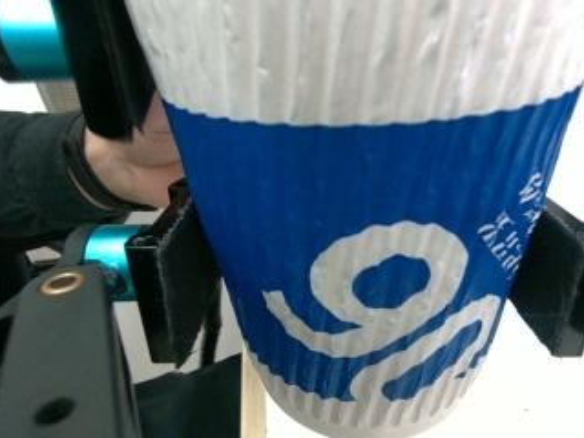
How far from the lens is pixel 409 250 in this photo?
7.2cm

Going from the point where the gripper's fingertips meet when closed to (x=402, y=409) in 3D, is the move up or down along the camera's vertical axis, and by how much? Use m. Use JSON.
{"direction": "down", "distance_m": 0.035}

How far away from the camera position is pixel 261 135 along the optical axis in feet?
0.22

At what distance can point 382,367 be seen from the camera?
3.37 inches

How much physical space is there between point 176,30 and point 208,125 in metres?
0.02

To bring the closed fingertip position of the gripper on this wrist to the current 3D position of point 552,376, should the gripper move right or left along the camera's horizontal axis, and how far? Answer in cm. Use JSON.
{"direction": "right", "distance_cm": 13.6}

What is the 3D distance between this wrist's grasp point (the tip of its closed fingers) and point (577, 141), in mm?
566

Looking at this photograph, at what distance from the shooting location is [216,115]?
6.9cm

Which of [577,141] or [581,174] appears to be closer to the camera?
[581,174]

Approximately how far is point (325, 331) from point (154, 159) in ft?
0.43

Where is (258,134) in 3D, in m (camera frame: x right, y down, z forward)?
(-0.006, -0.014, 0.067)

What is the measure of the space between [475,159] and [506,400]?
0.683ft

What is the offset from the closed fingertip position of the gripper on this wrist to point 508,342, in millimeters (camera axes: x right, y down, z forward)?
(124, 74, 137)

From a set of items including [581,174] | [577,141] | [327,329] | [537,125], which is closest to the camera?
[537,125]

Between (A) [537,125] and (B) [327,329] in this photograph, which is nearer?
(A) [537,125]

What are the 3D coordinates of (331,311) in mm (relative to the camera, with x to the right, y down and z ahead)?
(8, 19, 82)

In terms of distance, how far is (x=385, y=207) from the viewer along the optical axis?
0.222ft

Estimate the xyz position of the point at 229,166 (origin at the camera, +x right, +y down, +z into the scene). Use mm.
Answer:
(-11, -10, 74)

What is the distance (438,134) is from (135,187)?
0.588 ft

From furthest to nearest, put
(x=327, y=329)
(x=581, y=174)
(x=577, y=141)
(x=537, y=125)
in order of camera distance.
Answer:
(x=577, y=141)
(x=581, y=174)
(x=327, y=329)
(x=537, y=125)

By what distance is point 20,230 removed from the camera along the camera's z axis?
1.071ft

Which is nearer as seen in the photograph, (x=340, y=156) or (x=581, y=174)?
(x=340, y=156)

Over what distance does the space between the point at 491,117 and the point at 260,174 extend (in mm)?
40

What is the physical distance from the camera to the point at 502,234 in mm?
71

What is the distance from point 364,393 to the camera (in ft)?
0.27

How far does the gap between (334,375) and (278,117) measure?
0.05m

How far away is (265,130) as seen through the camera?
0.07 m
